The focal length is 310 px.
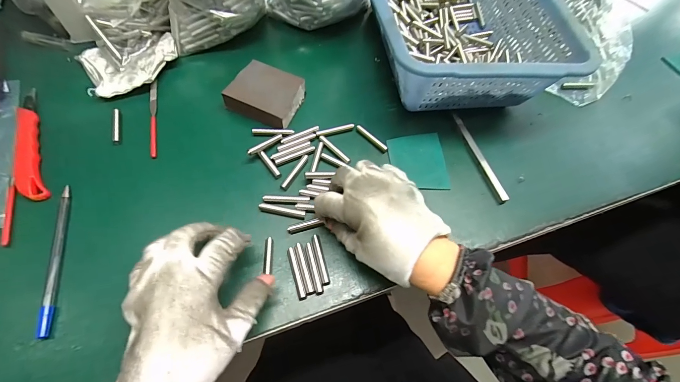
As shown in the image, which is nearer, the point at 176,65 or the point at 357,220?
the point at 357,220

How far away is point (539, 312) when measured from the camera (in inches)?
9.32

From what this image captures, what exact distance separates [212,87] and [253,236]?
0.236 metres

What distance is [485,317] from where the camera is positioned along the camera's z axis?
0.774 feet

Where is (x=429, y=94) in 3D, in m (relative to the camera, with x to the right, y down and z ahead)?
(0.106, -0.115, 0.365)

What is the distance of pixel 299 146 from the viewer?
356mm

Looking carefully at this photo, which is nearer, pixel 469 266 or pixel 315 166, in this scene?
pixel 469 266

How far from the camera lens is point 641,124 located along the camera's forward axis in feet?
1.564

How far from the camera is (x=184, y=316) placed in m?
0.203

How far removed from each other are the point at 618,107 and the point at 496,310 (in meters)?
0.457

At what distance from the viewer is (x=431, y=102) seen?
380mm

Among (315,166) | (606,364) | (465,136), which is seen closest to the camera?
(606,364)

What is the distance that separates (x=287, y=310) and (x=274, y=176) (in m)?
0.141

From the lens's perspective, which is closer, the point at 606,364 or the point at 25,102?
the point at 606,364

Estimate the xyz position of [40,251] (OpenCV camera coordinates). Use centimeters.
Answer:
(-27.1, 5.5, 27.8)

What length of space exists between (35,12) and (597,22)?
0.871m

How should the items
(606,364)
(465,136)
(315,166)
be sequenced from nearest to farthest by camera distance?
(606,364)
(315,166)
(465,136)

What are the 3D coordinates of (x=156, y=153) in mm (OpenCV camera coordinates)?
(-204, -42, 341)

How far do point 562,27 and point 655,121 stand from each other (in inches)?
10.19

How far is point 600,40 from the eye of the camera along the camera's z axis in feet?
1.688

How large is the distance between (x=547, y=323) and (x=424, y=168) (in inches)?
7.32

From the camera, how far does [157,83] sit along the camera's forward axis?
39.2 cm

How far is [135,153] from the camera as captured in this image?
13.39 inches
